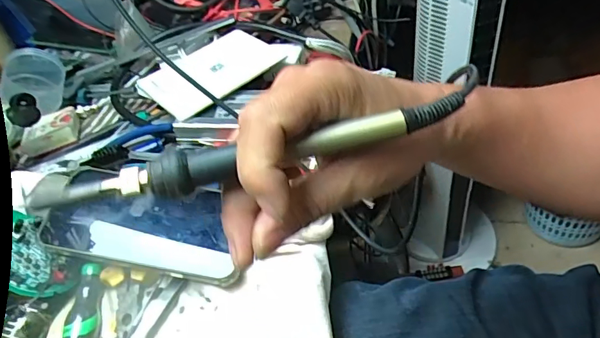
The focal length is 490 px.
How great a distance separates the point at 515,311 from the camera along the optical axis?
1.311 feet

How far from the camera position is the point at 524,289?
42.0 cm

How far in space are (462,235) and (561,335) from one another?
75.2cm

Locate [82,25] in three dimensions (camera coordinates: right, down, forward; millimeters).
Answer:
(-266, -175, 595)

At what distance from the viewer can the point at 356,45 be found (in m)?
0.628

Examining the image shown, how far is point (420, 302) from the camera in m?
0.399

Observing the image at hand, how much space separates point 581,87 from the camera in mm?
338

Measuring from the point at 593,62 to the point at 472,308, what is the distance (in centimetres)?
138.9

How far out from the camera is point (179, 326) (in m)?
0.359

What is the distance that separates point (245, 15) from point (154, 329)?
1.194 feet

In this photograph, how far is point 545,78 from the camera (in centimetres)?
148.4

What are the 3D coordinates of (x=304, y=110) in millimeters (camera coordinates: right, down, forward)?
(2, -25, 206)

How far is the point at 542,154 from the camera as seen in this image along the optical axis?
0.977 ft

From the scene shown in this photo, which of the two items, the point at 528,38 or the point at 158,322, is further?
the point at 528,38

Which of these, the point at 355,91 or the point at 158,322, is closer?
the point at 355,91

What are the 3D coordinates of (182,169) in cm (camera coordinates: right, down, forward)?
(-5.1, 0.0, 20.9)

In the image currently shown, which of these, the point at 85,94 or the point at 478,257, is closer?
the point at 85,94

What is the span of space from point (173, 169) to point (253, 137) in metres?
0.040

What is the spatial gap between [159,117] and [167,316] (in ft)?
0.773

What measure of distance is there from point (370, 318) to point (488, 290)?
0.114 meters

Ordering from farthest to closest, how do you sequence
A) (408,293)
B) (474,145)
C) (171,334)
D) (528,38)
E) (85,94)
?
(528,38) → (85,94) → (408,293) → (171,334) → (474,145)

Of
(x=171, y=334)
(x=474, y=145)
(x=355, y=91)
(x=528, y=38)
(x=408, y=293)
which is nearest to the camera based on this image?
(x=355, y=91)

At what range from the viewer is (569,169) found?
0.305 m
